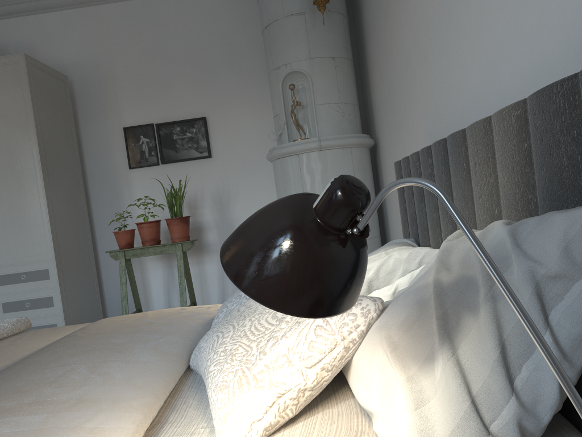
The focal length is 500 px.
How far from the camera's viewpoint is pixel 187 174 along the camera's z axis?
4.13m

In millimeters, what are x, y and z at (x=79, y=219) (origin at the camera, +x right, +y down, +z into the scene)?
(-1632, -65, 3894)

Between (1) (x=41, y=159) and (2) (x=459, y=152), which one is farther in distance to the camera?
(1) (x=41, y=159)

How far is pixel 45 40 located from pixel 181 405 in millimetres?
4022

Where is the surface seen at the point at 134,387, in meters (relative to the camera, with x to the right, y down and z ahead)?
(-0.33, 0.33, 1.05)

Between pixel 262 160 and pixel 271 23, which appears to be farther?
pixel 262 160

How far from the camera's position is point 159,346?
132 cm

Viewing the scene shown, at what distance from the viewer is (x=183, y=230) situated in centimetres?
363

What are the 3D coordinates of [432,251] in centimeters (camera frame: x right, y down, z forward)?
(35, 6, 123)

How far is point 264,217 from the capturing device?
0.50 m

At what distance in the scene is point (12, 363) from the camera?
1.54 m

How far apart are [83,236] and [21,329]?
6.30 feet

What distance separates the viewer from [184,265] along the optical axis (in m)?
3.77

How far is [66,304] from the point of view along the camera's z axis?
3.51m

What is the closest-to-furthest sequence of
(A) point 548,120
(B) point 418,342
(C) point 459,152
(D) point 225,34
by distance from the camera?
(B) point 418,342, (A) point 548,120, (C) point 459,152, (D) point 225,34

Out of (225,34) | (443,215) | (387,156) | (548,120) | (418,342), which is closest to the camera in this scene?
(418,342)

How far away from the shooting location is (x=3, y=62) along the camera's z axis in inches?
133

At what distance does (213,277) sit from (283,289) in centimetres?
376

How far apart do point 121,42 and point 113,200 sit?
1.28 meters

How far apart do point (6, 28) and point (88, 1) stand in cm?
73

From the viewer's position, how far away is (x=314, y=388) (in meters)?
0.88

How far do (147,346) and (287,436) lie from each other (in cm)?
59
